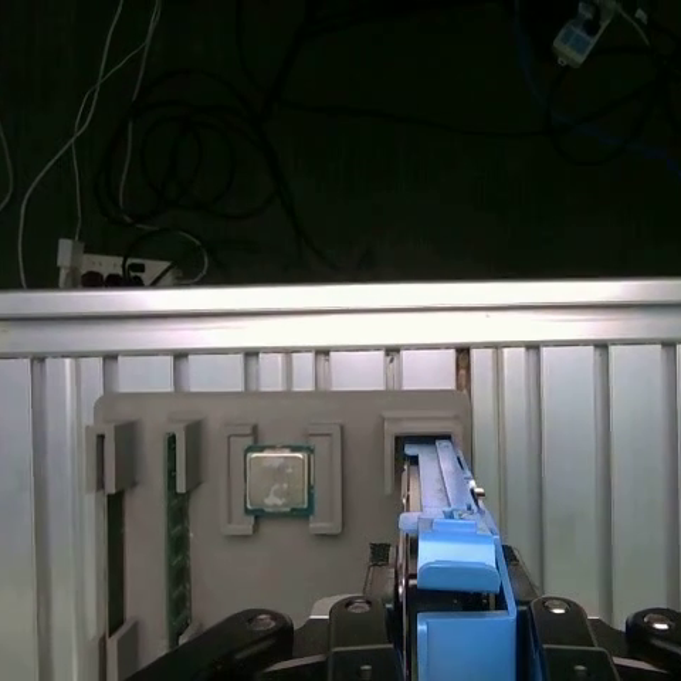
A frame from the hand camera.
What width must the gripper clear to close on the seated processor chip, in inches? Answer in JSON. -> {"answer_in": 1.4}
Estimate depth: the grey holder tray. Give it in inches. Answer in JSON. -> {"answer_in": 12.2}
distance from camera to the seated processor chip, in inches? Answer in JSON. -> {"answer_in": 11.7}
